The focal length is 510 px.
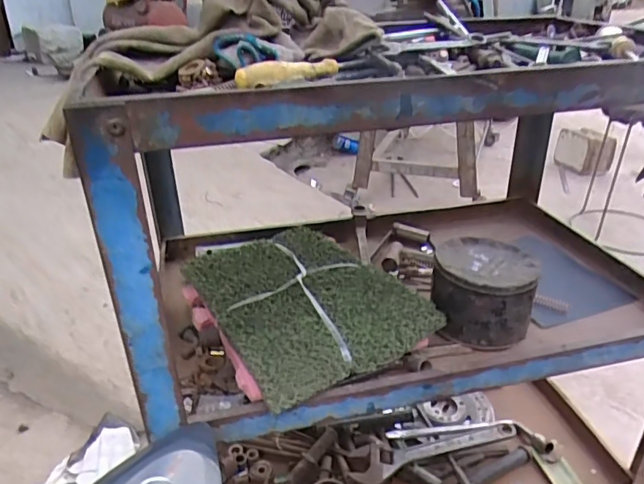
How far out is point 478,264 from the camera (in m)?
0.654

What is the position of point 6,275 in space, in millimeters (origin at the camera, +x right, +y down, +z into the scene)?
(-764, 81, 1247)

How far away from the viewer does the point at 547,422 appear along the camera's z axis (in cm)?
87.9

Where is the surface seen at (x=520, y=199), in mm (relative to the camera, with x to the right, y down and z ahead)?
(376, -81, 971)

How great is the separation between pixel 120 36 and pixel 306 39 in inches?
7.55

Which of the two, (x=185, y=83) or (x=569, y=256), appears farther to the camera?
(x=569, y=256)

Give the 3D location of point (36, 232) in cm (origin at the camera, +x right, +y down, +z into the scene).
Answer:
(-78.0, -2.7, 140.7)

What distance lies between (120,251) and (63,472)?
0.753m

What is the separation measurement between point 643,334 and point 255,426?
1.499ft

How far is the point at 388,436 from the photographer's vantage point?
0.842 metres

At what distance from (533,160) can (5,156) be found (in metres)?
1.593

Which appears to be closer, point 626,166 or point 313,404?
point 313,404

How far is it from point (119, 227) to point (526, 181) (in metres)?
0.904

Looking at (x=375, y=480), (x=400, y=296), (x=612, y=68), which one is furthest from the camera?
(x=375, y=480)

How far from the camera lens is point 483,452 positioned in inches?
33.19

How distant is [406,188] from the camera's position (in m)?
2.249

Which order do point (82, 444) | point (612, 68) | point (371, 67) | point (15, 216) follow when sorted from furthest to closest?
point (15, 216) → point (82, 444) → point (371, 67) → point (612, 68)

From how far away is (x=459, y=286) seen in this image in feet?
2.010

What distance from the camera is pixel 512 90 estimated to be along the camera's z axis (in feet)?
1.347

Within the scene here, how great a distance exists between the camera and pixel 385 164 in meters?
2.030

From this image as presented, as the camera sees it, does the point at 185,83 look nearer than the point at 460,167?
Yes

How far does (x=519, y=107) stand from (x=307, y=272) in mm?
344

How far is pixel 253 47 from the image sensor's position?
1.613 feet
